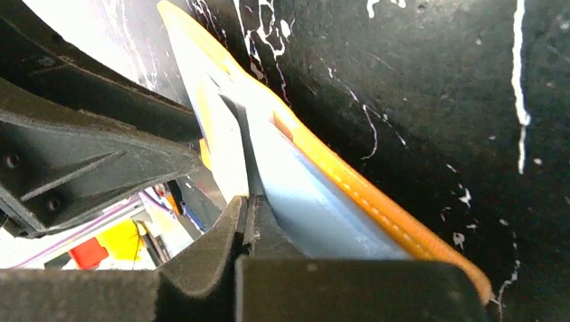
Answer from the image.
Q1. Along the viewing direction, how far away is the point at <450, 70>?
Options: 42 millimetres | 76 millimetres | 139 millimetres
A1. 76 millimetres

Q2. How far is the point at <39, 226> to the point at <2, 209>?
A2. 18 millimetres

Q3. Which has the lower depth value, the point at <39, 226> or the point at <320, 115>?
Options: the point at <39, 226> | the point at <320, 115>
A3. the point at <320, 115>

Q4. Is the point at <353, 194> less than 60 millimetres out from the lens?
Options: Yes | No
A4. No

Q5. Quick check: how far is the point at <320, 115> from the point at <450, 70>?
Options: 74 millimetres | 113 millimetres | 48 millimetres | 31 millimetres
A5. 48 millimetres

Q6. Out of the point at <170, 250> and the point at <476, 131>, which is closer in?
Options: the point at <170, 250> | the point at <476, 131>
A6. the point at <476, 131>

